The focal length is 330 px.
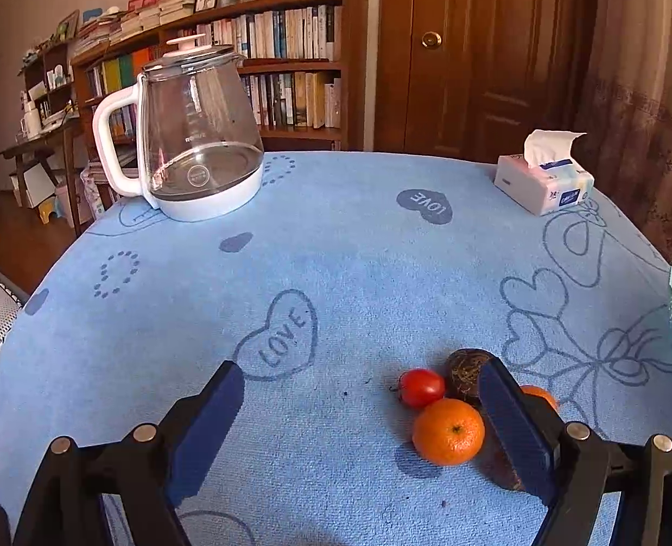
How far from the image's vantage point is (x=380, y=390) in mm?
204

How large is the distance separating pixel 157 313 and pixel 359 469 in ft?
0.647

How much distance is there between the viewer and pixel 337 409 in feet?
0.640

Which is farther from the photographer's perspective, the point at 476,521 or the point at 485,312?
the point at 485,312

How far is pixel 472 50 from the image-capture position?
0.967m

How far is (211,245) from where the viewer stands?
1.037 feet

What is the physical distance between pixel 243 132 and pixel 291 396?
0.294 meters

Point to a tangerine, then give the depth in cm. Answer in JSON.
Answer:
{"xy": [448, 431], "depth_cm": 15.2}

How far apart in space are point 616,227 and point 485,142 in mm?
966

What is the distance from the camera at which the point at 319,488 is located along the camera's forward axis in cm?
15.7

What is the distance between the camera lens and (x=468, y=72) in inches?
40.45

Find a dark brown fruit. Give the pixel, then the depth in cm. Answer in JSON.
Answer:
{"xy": [465, 368], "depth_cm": 19.1}

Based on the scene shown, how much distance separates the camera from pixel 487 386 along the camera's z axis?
0.099 m

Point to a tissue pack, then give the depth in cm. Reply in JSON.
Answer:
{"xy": [543, 180], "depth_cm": 33.7}

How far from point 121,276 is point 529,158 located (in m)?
0.484

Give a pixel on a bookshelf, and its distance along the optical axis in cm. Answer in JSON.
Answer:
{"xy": [277, 65], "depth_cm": 102.7}

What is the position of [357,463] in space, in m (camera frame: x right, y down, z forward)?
(0.011, 0.109, 0.168)

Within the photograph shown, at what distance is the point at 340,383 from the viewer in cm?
20.9

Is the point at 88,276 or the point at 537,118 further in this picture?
the point at 537,118

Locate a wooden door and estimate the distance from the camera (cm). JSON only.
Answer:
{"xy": [473, 33], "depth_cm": 92.2}

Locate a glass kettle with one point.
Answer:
[190,130]

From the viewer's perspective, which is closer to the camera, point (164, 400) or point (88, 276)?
point (164, 400)

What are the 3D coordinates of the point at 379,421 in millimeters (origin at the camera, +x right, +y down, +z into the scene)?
(25, 90, 188)
